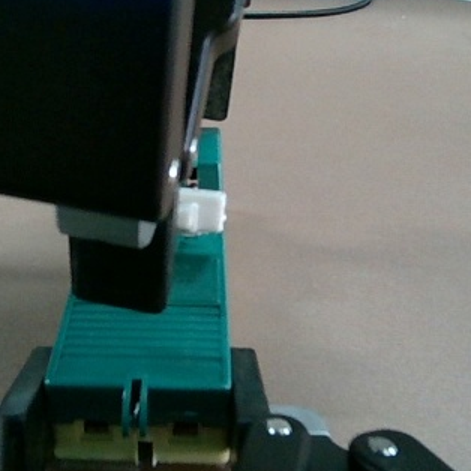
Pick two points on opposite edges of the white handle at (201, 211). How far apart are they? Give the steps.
True span ≈ 1.1 cm
Edge pixels: (201, 189), (201, 233)
Span in pixels = 233 − 189 = 44 px
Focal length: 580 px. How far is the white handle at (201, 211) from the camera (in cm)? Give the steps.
Depth = focal length × true span / span in pixels = 580 × 1.1 / 44 = 14.5 cm
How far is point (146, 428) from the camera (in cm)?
13.1
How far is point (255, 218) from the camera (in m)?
0.241
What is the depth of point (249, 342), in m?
0.181
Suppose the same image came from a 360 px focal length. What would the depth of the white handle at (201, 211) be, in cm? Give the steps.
Depth = focal length × true span / span in pixels = 360 × 1.1 / 44 = 9.0 cm
